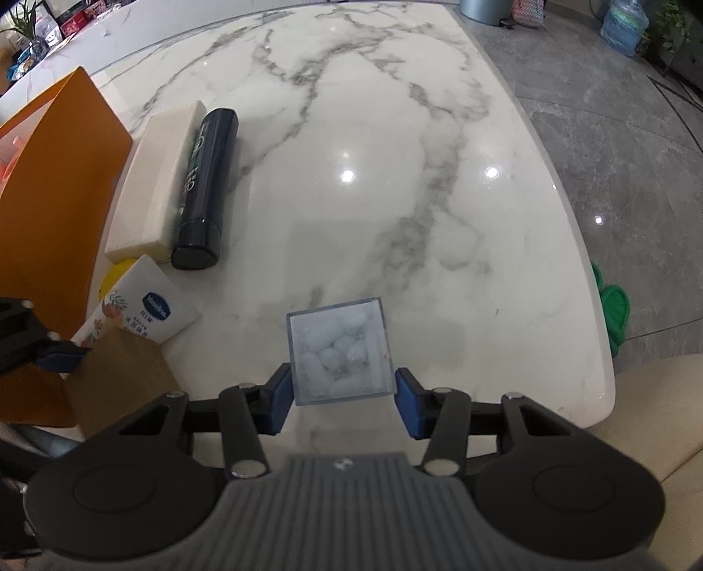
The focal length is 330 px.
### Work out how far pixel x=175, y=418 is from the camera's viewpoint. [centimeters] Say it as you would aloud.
seven centimetres

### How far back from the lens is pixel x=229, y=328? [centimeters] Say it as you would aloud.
twenty centimetres

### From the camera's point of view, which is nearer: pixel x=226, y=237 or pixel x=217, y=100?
pixel x=226, y=237

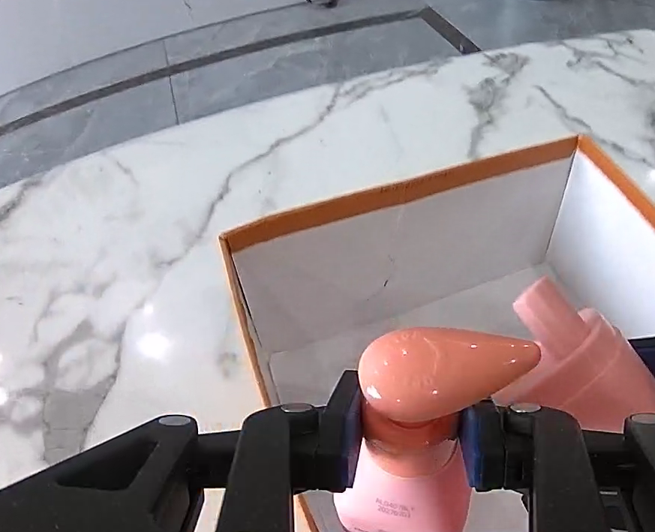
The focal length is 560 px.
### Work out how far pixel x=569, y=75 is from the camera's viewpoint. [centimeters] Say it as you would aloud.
fifty-five centimetres

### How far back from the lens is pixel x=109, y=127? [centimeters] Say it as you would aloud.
one hundred twenty-nine centimetres

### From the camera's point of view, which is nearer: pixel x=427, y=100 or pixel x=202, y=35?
pixel x=427, y=100

